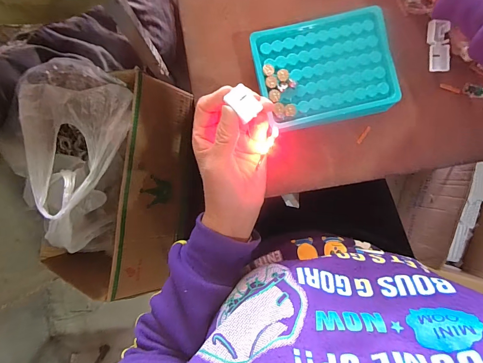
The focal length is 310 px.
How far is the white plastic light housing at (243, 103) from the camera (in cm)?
24.9
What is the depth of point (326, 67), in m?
0.297
